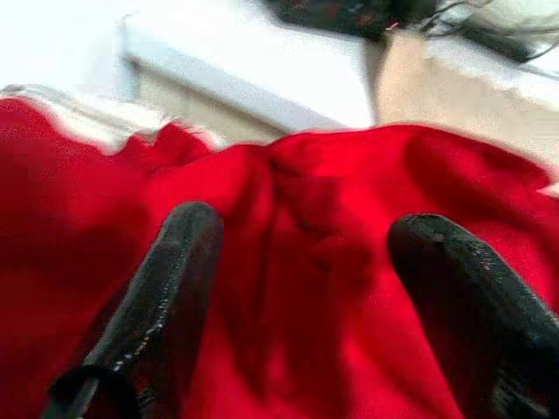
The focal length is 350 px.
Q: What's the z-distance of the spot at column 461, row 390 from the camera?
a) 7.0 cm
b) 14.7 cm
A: a)
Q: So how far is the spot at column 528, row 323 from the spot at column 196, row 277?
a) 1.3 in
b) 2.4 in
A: b)
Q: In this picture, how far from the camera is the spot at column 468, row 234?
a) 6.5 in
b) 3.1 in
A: b)
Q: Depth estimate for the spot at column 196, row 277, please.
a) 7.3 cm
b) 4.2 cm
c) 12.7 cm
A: a)
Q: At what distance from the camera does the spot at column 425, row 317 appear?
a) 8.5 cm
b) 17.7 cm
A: a)
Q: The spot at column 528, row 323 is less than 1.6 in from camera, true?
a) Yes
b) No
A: b)
